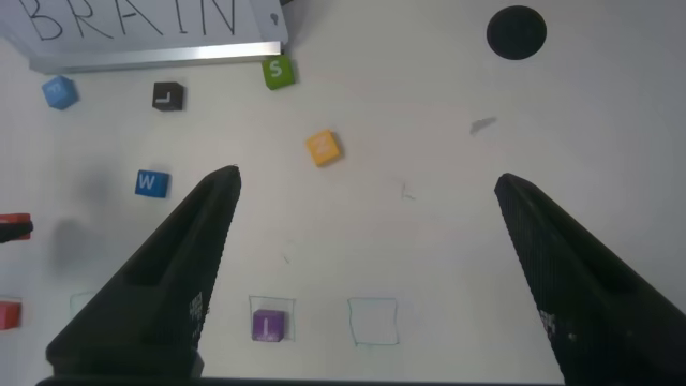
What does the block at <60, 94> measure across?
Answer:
3.7 centimeters
